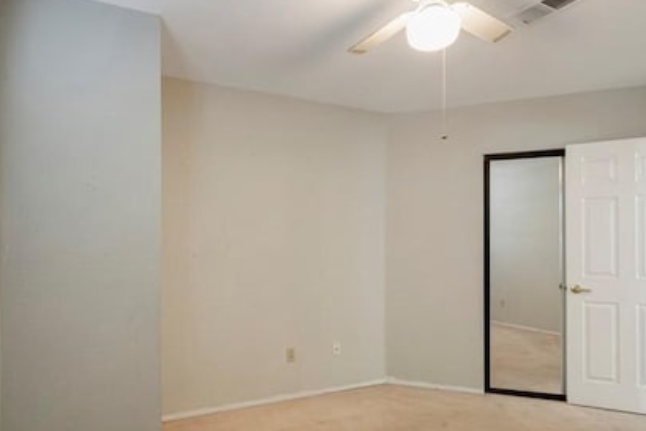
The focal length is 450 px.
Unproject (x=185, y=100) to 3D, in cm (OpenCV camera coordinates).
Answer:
(-101, -84, 323)

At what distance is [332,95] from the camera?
366 centimetres

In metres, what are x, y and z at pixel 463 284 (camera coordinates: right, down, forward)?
(1.18, 0.60, 3.91)

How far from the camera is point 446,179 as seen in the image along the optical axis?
13.1 feet

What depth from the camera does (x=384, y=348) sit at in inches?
159

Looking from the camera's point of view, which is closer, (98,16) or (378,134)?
(98,16)

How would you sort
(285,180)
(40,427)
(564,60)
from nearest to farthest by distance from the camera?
(40,427) → (564,60) → (285,180)

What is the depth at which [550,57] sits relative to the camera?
2997 millimetres

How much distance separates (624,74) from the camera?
3.34 m

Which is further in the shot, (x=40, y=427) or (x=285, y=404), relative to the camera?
(x=285, y=404)

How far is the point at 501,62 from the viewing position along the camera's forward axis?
3062 mm

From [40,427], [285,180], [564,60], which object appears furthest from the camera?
[285,180]

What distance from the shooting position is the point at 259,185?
3.52 m

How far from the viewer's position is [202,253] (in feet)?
10.7

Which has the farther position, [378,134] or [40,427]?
[378,134]

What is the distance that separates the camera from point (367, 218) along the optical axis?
4.04m

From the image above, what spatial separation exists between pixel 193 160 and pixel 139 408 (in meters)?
1.76

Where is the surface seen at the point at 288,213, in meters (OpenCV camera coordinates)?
(-0.30, -0.01, 3.64)

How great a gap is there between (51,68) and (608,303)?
13.0 feet

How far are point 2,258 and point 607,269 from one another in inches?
155

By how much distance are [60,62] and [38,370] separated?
1.42 m

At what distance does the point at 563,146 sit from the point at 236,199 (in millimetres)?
2632

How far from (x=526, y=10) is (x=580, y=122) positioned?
6.75ft
